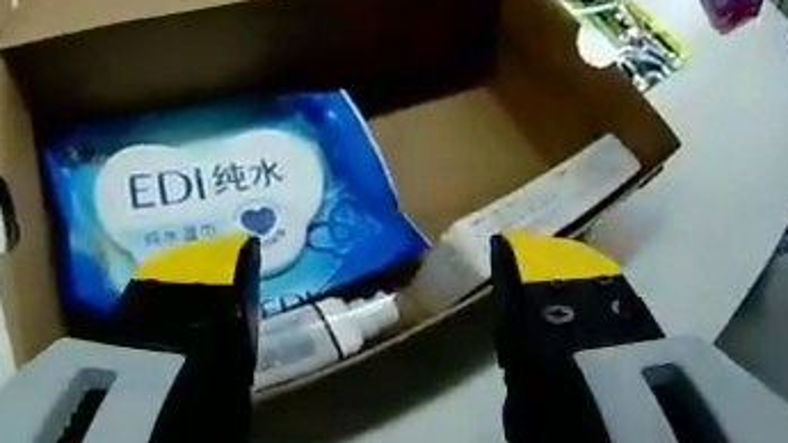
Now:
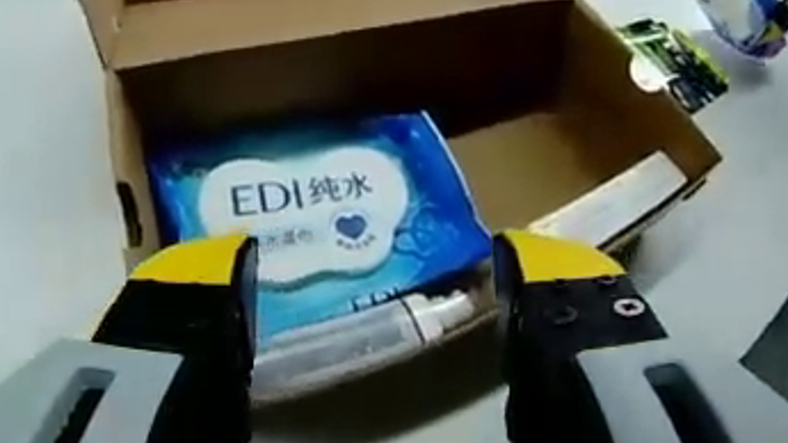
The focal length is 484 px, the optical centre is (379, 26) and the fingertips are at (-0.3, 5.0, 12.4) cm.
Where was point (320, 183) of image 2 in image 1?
[225, 171]
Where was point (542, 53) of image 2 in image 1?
[477, 24]
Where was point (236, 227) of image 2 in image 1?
[134, 221]
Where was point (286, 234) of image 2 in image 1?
[187, 229]
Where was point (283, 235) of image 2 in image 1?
[183, 230]
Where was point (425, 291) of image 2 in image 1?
[343, 293]
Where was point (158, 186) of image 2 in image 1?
[51, 175]
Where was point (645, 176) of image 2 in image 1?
[594, 163]
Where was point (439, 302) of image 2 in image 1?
[358, 306]
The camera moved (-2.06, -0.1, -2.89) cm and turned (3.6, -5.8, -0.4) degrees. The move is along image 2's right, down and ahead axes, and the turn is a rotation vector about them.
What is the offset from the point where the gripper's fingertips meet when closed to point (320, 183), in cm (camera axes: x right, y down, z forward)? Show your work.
Same point in image 1: (225, 171)
Lens distortion: too large to triangulate
Depth by eye ~ 24.6 cm
Right of the camera ~ -3.1 cm
Down from the camera ~ 8.4 cm
Offset = (right, down, depth) - fingertips = (-3.1, 8.4, 24.6) - (-0.3, 5.0, 12.4) = (-2.8, 3.4, 12.2) cm
Would the fingertips close on that exact spot? no
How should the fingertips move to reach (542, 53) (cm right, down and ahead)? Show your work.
Same point in image 1: (477, 24)
Lens distortion: too large to triangulate
Depth by eye ~ 33.0 cm
Right of the camera ~ 11.6 cm
Down from the camera ~ 1.9 cm
Offset = (right, down, depth) - fingertips = (11.6, 1.9, 33.0) - (-0.3, 5.0, 12.4) = (11.9, -3.1, 20.6) cm
Would the fingertips close on that exact spot? no
